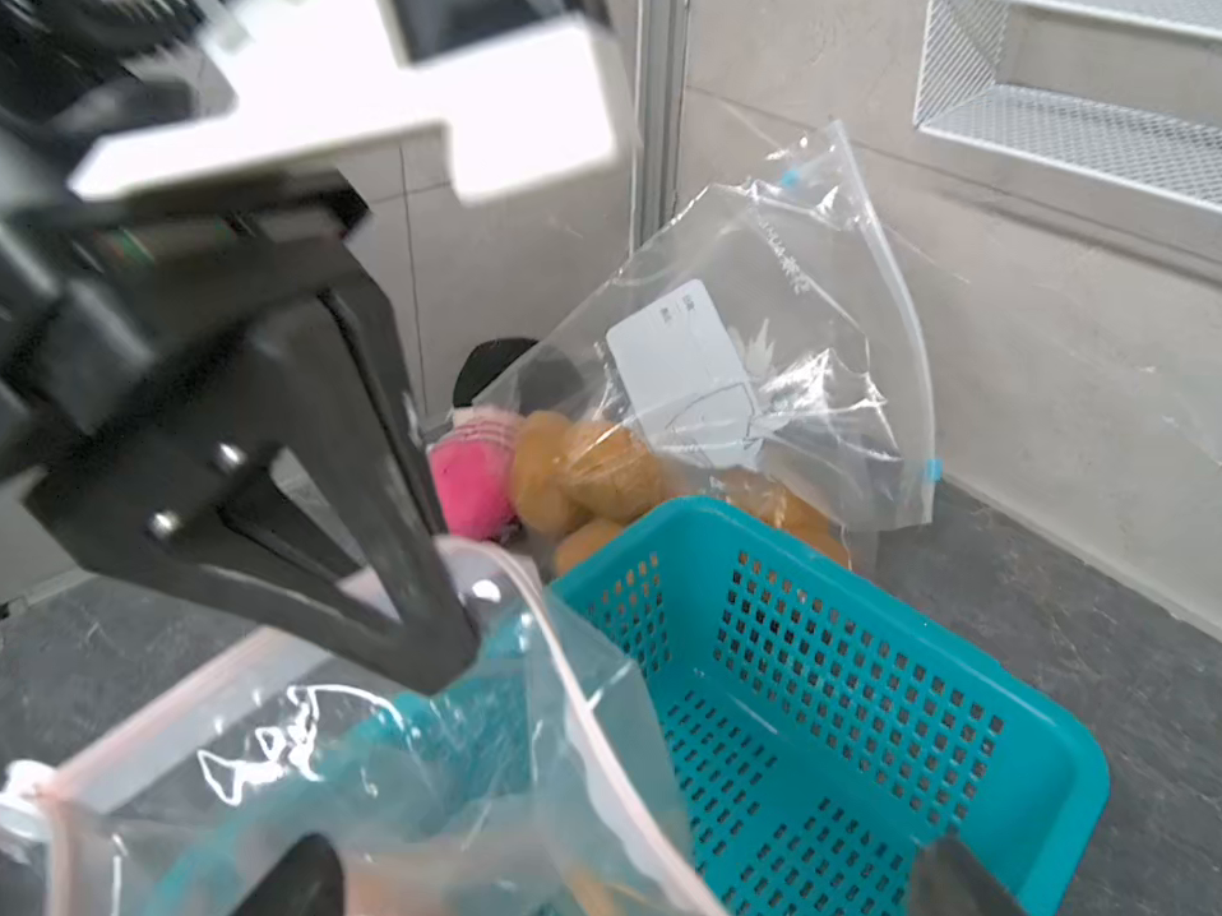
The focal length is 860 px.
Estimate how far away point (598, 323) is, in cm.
59.3
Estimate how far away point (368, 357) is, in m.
0.18
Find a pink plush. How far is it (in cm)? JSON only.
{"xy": [476, 454], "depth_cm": 62.3}
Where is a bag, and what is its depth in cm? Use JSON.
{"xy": [740, 374], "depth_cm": 53.0}
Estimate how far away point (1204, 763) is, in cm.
51.2
